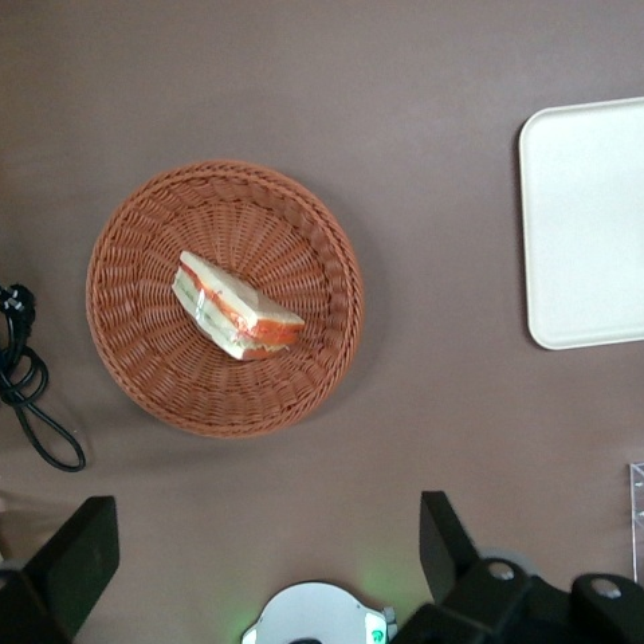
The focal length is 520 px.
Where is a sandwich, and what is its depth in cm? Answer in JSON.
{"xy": [235, 306], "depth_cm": 48.9}
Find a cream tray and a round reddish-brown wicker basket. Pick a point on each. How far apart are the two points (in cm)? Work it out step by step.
Cream tray: at (588, 228), depth ≈ 58.5 cm
Round reddish-brown wicker basket: at (240, 216), depth ≈ 56.7 cm
Difference across the image ≈ 38.9 cm
Depth difference = 58.5 − 56.7 = 1.8 cm
Total distance = √(difference across the image² + depth difference²) = √(38.9² + 1.8²) = 38.9 cm
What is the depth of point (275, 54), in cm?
55.2
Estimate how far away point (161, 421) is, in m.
0.629
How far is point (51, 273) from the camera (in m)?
0.594
